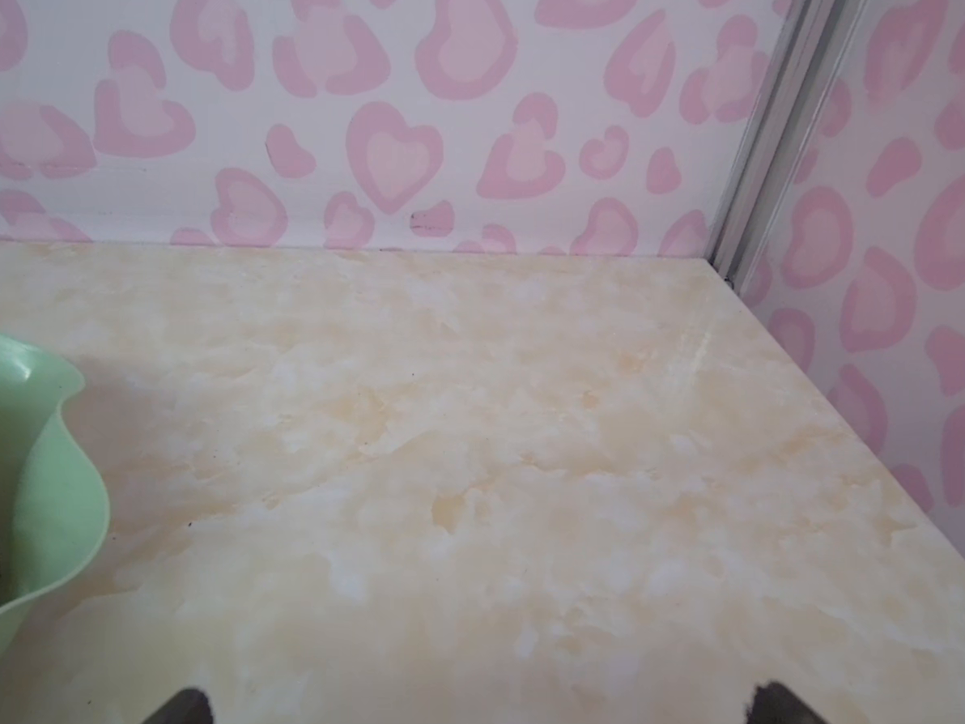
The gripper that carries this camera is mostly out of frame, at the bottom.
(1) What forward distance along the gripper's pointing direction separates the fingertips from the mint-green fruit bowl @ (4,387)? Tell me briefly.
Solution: 0.121 m.
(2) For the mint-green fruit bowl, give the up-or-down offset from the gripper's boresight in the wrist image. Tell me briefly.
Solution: Looks like 0.003 m up.
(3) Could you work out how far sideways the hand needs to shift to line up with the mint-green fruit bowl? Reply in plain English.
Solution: Roughly 0.171 m to the left for the mint-green fruit bowl.
